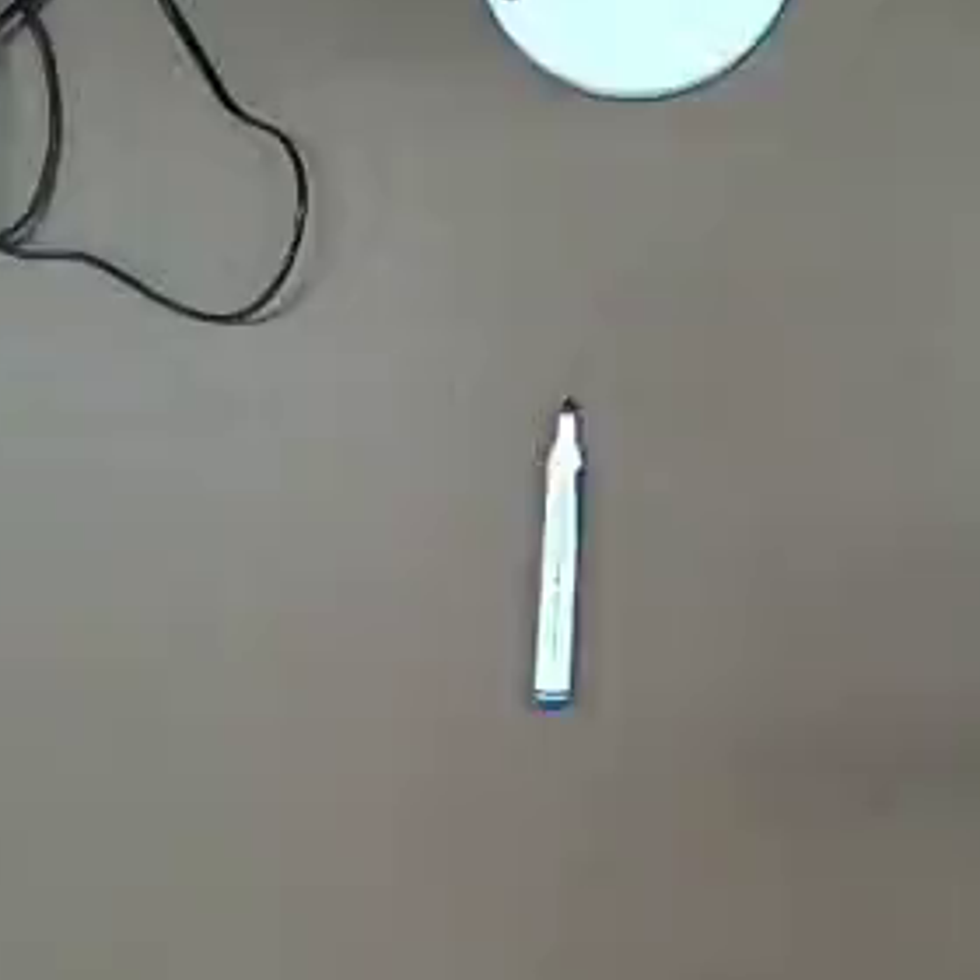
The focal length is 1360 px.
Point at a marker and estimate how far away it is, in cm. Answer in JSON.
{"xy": [558, 554], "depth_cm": 60.4}
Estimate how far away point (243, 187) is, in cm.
59.8
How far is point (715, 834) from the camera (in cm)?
62.2
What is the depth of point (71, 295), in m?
0.61
